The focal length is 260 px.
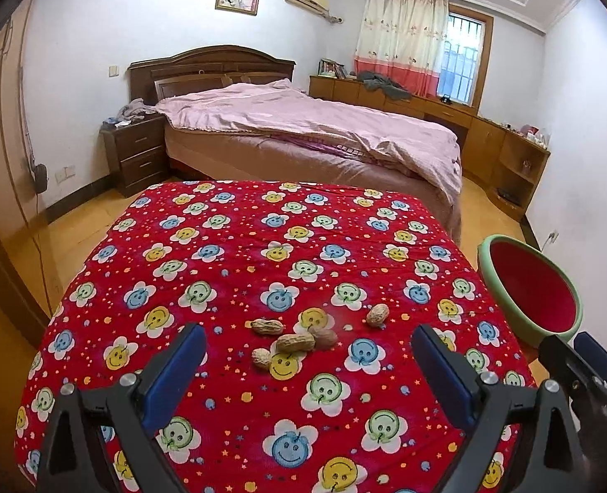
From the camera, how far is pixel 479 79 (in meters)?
2.21

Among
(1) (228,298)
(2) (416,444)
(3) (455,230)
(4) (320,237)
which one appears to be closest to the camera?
(2) (416,444)

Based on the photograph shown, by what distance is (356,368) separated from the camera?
201 millimetres

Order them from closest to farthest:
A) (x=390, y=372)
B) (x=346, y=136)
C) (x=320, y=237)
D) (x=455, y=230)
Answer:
1. (x=390, y=372)
2. (x=320, y=237)
3. (x=455, y=230)
4. (x=346, y=136)

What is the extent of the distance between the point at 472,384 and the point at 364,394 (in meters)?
0.14

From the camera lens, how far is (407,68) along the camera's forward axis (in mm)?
2625

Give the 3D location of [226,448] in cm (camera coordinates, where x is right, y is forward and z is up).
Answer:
(-5.8, 13.6, -14.6)

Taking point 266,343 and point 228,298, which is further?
point 228,298

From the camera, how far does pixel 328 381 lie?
0.19 m

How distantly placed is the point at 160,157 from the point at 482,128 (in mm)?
3266

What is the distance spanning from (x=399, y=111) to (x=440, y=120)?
0.54m

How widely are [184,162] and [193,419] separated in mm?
1744

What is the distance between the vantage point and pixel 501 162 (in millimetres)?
1979

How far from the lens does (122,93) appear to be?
1.33m

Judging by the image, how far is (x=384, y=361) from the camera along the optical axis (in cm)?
20.8

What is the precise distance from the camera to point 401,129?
1429 millimetres

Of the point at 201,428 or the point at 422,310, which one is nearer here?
the point at 201,428

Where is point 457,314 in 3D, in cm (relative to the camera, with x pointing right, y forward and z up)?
(18.0, 25.3, -7.9)

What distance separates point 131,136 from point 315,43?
3.02 meters

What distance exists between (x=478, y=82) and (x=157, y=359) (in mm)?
3892

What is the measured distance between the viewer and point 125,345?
0.19m

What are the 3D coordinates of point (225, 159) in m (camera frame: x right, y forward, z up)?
(-0.441, 1.329, 0.491)

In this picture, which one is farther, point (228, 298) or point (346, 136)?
point (346, 136)
